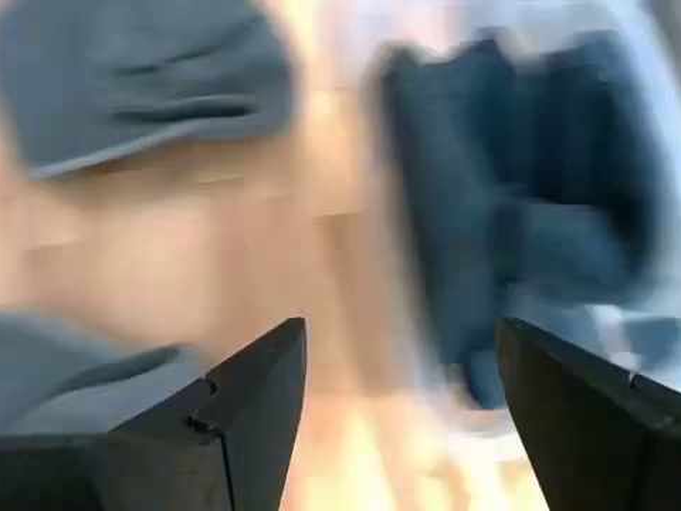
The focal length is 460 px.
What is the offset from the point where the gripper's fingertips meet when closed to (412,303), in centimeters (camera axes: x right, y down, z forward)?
(4.0, 1.9, 25.3)

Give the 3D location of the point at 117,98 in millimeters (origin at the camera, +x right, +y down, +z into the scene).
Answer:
(-172, -121, 361)

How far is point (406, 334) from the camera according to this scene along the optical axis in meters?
0.354

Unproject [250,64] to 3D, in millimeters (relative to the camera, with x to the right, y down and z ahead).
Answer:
(-71, -153, 371)

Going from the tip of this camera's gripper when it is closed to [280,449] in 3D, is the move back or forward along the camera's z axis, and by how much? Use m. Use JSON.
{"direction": "back", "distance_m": 0.025}

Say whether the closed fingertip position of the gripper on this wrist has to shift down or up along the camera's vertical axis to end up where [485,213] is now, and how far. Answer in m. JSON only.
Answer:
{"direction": "up", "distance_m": 0.039}

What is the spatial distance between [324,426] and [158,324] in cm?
14.0

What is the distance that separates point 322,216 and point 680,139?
0.245m

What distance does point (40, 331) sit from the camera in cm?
32.5

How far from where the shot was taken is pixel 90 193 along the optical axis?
35.4cm

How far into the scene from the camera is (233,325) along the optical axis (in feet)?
1.119

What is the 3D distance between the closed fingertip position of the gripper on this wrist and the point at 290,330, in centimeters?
2.9

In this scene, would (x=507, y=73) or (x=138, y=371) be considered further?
(x=138, y=371)

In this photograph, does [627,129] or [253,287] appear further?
[253,287]

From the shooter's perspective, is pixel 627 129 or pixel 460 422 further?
pixel 460 422

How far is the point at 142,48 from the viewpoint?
0.375m

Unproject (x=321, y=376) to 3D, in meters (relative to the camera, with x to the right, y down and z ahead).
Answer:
(-0.013, 0.089, 0.339)

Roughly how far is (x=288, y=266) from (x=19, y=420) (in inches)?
7.95

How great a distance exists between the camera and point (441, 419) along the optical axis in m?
0.341

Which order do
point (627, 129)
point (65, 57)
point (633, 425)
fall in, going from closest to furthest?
point (633, 425)
point (627, 129)
point (65, 57)

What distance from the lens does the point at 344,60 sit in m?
0.410

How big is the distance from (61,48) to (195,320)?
0.770 feet

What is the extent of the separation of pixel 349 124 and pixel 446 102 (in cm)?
16.4

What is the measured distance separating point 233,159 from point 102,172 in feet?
0.320

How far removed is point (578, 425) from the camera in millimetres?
71

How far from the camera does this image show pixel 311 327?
347 mm

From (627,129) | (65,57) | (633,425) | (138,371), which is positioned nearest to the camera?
(633,425)
